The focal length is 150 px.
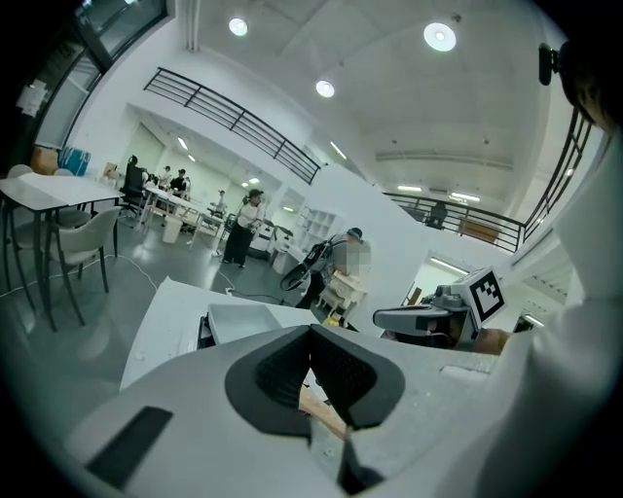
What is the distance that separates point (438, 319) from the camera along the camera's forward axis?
0.481 ft

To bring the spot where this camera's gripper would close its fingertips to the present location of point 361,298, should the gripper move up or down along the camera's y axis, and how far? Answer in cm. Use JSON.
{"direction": "down", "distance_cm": 61.9}

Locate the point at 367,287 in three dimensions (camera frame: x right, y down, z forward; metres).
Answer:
(0.765, 0.523, 1.896)

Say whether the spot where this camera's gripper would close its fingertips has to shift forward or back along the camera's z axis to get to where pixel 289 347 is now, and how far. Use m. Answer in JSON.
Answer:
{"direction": "back", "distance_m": 0.033}

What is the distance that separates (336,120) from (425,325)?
4.166 meters

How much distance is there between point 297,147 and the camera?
10.675 ft

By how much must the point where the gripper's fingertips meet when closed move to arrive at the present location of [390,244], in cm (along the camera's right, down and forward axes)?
(107.1, -11.4, 174.4)

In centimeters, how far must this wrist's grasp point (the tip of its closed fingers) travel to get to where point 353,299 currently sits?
192.7

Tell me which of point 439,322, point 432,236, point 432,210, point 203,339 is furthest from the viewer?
point 432,210

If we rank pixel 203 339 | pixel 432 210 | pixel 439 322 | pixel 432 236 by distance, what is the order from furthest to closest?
1. pixel 432 210
2. pixel 432 236
3. pixel 203 339
4. pixel 439 322

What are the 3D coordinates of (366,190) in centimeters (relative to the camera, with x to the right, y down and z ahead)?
(90.9, -97.3, 224.4)

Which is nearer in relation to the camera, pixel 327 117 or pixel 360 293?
pixel 360 293

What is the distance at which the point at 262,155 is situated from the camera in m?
2.995

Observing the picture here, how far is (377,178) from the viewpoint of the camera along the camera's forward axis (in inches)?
141.68

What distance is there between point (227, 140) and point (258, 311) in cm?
366.2

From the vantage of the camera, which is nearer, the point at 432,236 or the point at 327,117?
the point at 432,236

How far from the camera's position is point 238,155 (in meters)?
2.731

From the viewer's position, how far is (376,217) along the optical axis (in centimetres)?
203.8

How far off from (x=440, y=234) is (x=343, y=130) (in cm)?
318.4

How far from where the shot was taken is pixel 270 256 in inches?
134.58

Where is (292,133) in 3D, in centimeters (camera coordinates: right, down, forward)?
(-45.7, -283.4, 305.2)

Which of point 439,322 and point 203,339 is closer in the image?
point 439,322

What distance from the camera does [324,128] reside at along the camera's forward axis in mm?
2987

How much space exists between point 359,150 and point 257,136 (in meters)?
2.517

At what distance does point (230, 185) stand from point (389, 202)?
4008mm

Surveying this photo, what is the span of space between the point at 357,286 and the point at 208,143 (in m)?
4.077

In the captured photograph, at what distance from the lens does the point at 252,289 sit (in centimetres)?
203.1
